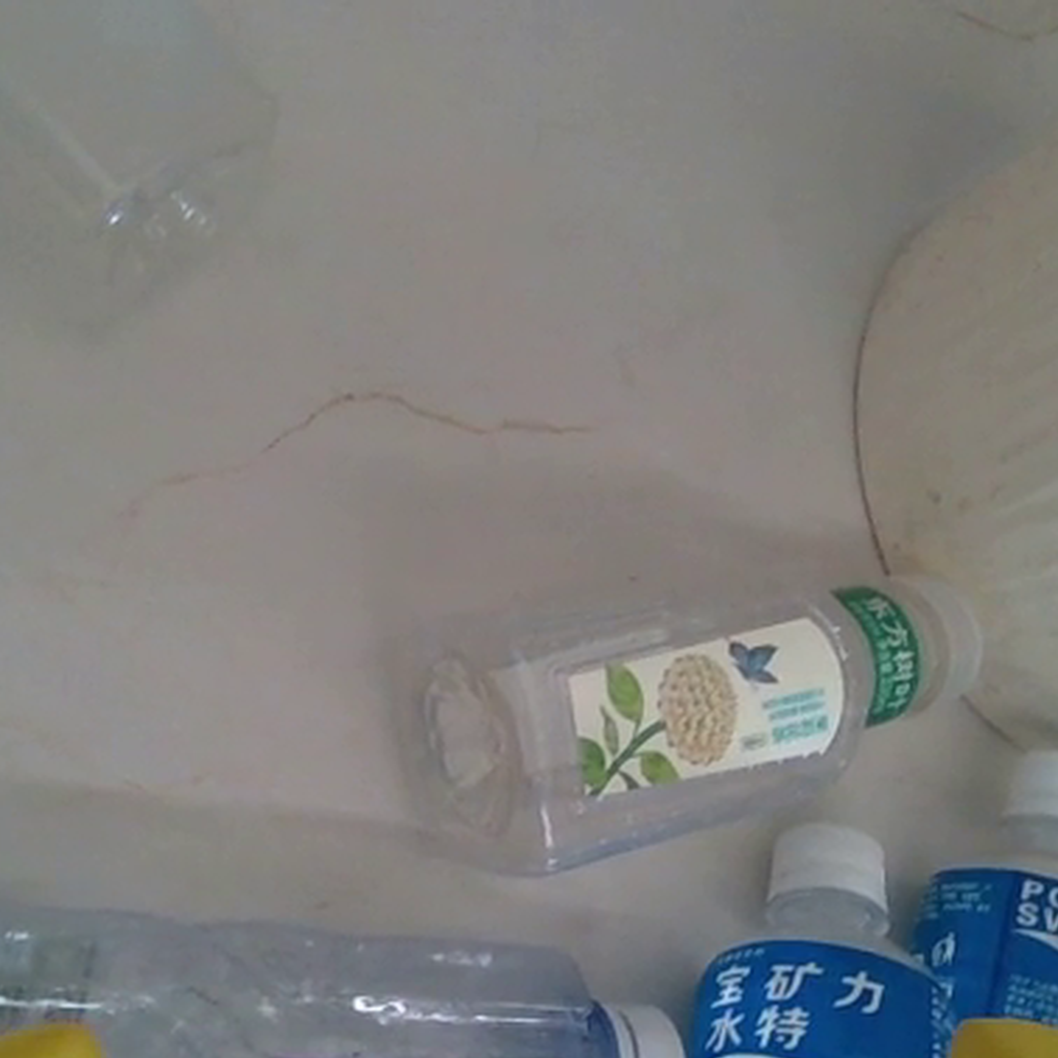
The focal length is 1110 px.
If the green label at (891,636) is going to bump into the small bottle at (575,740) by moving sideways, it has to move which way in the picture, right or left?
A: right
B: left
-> B
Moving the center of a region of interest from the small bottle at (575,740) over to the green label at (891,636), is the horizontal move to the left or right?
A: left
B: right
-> B
